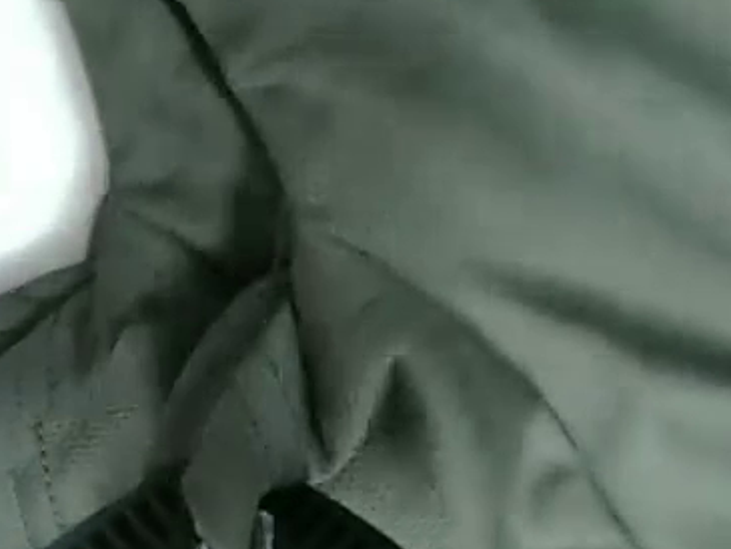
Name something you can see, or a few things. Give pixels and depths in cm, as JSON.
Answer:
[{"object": "dark shirt", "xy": [527, 177], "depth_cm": 13.4}]

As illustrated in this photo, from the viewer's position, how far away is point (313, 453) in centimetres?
13.6

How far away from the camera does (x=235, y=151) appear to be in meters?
0.130

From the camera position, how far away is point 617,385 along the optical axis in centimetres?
14.3

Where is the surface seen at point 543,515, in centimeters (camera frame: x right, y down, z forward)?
(2.8, 3.8, 14.6)

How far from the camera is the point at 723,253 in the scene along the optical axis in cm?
13.9

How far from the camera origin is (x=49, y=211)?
138mm

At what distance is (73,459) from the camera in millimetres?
133

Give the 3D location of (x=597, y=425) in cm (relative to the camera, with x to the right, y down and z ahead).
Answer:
(3.5, 2.3, 14.4)

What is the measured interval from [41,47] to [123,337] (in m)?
0.044

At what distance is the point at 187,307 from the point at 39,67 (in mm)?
42

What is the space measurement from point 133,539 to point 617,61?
90 mm

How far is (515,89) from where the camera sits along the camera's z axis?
0.429 feet

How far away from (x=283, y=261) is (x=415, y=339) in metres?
0.023

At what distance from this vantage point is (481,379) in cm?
14.0
